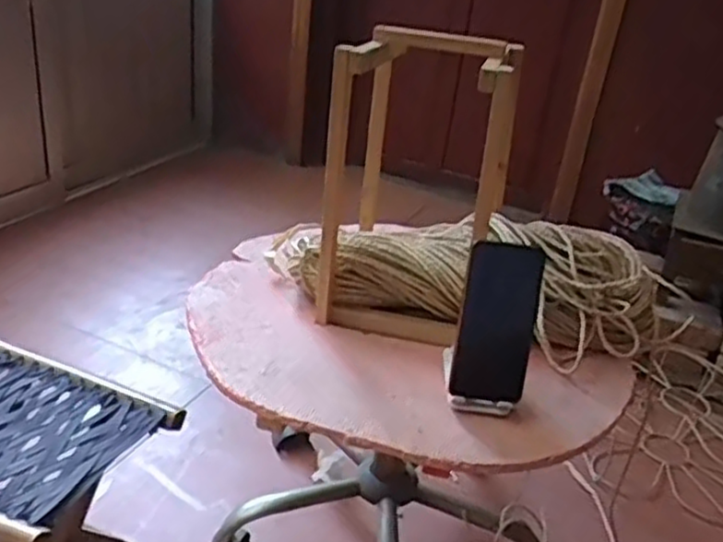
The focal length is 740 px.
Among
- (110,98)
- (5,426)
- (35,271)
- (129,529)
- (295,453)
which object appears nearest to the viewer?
(5,426)

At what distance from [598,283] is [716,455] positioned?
64.7 centimetres

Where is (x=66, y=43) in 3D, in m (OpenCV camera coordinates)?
(-0.696, -0.537, 1.745)

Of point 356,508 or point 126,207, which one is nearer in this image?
point 356,508

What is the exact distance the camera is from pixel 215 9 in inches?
81.98

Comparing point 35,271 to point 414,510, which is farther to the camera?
point 35,271

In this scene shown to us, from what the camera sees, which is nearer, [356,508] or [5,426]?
[5,426]

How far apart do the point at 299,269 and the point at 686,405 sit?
2.824 feet

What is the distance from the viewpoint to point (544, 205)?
1892 mm

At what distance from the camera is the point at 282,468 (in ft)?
4.002

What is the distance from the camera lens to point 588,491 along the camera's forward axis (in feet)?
4.049

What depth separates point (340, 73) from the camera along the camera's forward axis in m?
0.742

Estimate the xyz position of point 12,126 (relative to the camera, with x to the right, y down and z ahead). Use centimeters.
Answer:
(-81.2, -33.6, 171.8)

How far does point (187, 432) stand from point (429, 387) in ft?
2.083

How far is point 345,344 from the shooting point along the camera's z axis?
0.853 metres

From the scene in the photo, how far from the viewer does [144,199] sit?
6.860 ft

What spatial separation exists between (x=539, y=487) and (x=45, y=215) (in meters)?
1.462

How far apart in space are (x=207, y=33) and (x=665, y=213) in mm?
1336

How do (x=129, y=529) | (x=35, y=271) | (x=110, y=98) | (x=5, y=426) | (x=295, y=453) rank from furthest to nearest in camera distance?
(x=110, y=98)
(x=35, y=271)
(x=295, y=453)
(x=129, y=529)
(x=5, y=426)

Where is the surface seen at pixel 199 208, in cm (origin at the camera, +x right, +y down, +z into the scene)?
(-44.6, -17.2, 203.5)

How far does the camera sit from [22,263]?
1751 millimetres

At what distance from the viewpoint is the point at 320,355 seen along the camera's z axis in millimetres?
809

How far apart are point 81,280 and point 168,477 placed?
71.2 centimetres
